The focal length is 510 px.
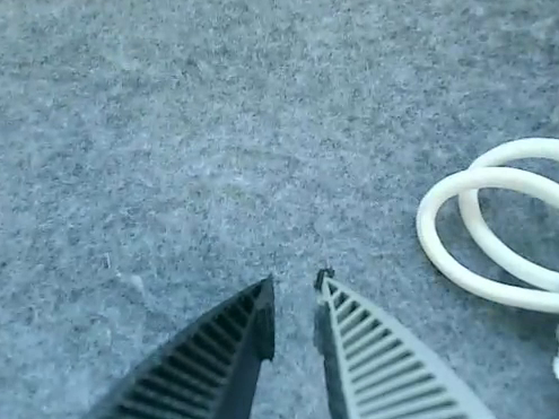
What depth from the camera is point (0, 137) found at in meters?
0.20

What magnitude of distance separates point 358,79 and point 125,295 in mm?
110

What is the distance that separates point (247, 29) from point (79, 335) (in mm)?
127

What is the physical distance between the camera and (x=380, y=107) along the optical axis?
17.9 cm

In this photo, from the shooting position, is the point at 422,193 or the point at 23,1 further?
the point at 23,1

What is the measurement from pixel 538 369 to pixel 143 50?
176 mm

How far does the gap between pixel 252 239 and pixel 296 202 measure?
0.02 m

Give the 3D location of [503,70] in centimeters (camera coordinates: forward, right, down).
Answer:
(17.8, 7.8, -4.8)

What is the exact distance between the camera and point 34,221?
181 millimetres

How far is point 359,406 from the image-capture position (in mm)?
89

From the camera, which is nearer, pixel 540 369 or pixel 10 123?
pixel 540 369

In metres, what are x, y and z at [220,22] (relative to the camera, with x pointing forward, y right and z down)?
(0.202, -0.023, -0.074)

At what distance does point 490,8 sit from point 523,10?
1.1cm

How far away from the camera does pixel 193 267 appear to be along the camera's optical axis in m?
0.17

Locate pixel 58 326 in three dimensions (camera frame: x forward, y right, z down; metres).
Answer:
(0.166, -0.072, 0.038)

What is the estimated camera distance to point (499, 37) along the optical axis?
183 mm

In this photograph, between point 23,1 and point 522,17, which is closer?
point 522,17

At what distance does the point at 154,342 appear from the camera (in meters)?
0.16

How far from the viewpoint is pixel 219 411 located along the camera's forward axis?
88 mm

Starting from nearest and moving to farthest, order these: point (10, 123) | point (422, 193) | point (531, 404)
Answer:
1. point (531, 404)
2. point (422, 193)
3. point (10, 123)

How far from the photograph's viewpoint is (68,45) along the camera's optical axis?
208 mm

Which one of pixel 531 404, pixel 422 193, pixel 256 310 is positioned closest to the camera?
pixel 256 310

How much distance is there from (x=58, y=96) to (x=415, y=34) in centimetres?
13.7
